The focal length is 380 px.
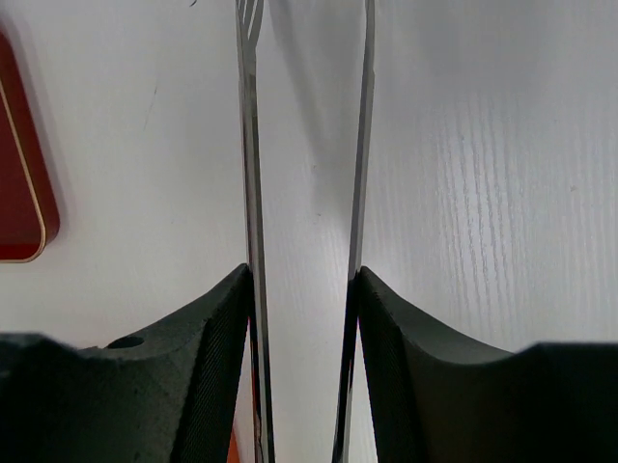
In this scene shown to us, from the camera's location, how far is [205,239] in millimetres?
259

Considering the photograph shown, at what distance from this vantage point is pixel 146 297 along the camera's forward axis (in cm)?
28.3

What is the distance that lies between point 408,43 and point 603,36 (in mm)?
93

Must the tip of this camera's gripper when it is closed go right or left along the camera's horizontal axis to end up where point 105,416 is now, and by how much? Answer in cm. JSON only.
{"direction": "left", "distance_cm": 2.4}

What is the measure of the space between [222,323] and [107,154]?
0.21 m

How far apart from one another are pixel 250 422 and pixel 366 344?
219mm

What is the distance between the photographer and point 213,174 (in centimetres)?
24.4

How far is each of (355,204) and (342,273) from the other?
0.05 meters

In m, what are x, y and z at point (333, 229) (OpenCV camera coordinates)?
(0.015, -0.001, 0.239)

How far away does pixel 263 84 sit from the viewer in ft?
0.73

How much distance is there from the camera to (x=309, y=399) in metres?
0.28

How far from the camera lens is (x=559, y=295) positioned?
22.4 centimetres

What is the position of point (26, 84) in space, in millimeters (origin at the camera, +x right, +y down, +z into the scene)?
(-189, -98, 248)

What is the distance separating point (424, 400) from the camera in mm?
64

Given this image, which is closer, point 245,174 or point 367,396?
point 245,174

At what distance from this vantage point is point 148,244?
269 millimetres

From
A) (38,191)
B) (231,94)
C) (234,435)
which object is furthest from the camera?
(234,435)

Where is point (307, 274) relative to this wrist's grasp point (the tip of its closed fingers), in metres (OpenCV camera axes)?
(0.001, 0.011, 0.102)

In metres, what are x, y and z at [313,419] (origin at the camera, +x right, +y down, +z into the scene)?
(0.002, 0.143, 0.286)

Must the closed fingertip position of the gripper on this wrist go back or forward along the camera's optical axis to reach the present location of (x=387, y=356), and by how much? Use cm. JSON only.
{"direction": "back", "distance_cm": 5.7}

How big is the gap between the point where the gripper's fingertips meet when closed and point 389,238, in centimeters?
10.0

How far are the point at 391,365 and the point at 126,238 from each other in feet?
0.78

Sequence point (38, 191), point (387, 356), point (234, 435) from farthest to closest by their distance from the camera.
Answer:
point (234, 435) → point (38, 191) → point (387, 356)

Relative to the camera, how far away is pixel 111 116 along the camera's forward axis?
0.25 meters

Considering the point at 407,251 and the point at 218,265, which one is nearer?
the point at 407,251

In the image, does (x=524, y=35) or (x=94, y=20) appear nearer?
(x=524, y=35)

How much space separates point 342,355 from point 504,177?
6.16 inches
